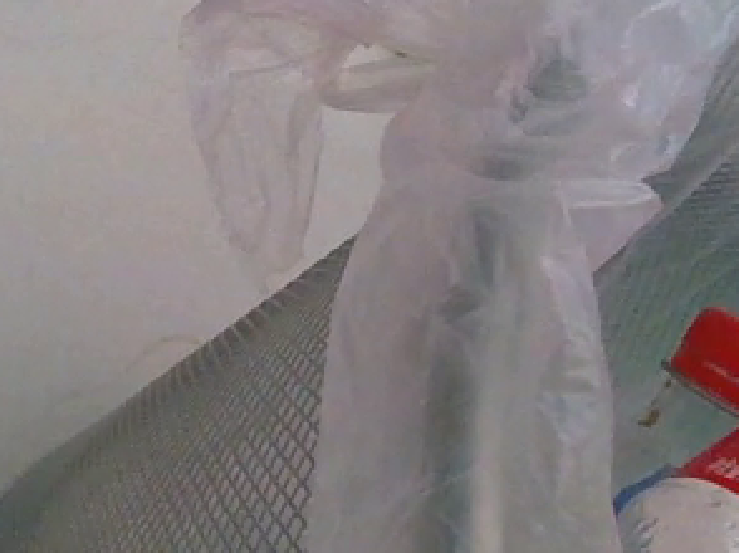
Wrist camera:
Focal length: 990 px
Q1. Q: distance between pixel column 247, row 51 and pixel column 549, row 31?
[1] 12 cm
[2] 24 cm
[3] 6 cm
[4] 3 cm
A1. 3

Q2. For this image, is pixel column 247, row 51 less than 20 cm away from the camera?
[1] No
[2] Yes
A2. 2

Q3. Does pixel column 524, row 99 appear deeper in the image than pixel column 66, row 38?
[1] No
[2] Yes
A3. 1

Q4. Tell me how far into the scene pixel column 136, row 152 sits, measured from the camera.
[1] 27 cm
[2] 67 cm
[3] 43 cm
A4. 3

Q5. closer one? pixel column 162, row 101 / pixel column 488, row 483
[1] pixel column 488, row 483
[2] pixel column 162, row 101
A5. 1

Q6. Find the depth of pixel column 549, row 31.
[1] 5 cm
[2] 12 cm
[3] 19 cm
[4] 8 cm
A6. 2

